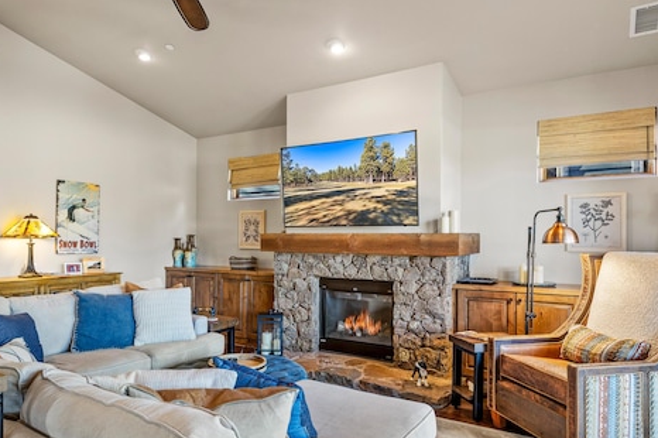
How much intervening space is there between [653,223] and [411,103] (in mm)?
2265

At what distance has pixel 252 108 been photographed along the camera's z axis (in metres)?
5.55

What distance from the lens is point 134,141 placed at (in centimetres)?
587

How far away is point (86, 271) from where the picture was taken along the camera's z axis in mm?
5111

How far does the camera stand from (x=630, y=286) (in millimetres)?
3235

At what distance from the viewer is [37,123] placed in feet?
16.0

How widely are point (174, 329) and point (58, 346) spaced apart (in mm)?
825

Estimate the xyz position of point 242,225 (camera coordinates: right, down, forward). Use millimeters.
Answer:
(-1187, 88, 6168)

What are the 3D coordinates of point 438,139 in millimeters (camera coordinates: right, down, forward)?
(981, -722, 4296)

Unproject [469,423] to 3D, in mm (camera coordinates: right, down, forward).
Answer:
(1004, 1475, 3370)

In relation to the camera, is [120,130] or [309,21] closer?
[309,21]

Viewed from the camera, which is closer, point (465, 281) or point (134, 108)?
point (465, 281)

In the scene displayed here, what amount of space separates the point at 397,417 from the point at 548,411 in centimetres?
129

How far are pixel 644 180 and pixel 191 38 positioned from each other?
421 cm

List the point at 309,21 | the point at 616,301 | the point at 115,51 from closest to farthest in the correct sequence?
1. the point at 616,301
2. the point at 309,21
3. the point at 115,51

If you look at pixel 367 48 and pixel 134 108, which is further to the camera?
pixel 134 108

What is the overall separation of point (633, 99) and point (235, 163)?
438 centimetres

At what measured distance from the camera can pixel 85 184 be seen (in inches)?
208

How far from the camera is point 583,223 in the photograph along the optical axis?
4.29 metres

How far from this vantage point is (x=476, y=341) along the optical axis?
11.4 ft

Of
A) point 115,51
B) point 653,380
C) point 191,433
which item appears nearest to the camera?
point 191,433

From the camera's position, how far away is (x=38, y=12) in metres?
4.26

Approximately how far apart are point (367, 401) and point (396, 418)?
0.72 feet
